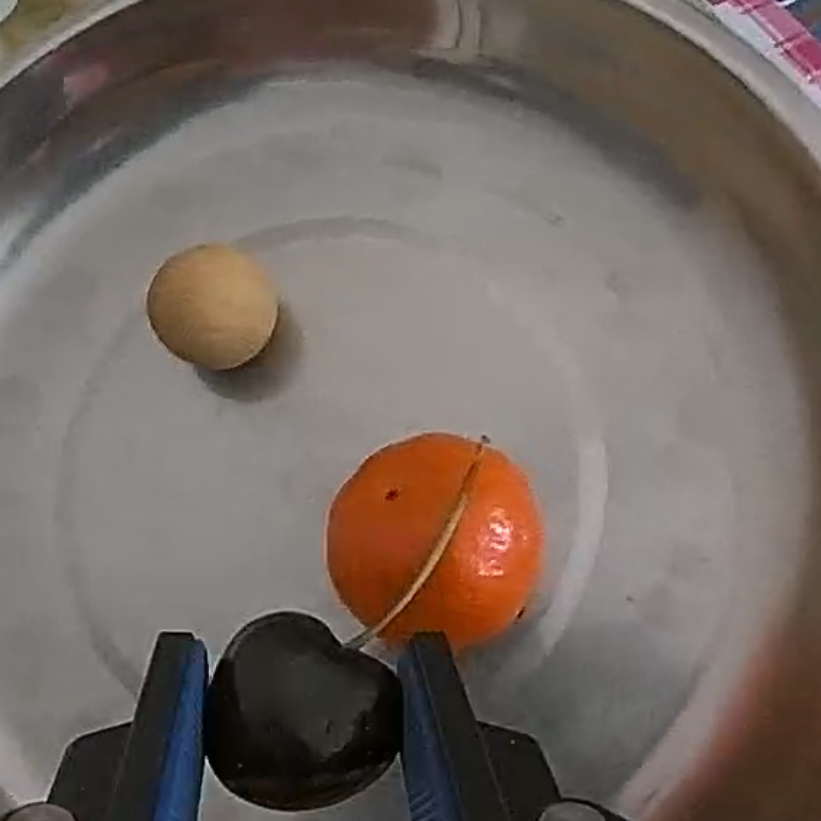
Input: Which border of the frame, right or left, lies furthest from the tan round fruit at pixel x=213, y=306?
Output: right
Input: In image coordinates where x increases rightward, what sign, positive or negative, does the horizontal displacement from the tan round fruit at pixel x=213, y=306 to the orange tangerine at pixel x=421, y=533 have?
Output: positive
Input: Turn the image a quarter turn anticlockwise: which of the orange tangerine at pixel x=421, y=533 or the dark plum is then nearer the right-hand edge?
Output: the dark plum
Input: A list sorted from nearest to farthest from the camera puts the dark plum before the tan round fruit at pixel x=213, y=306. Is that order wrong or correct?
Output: correct
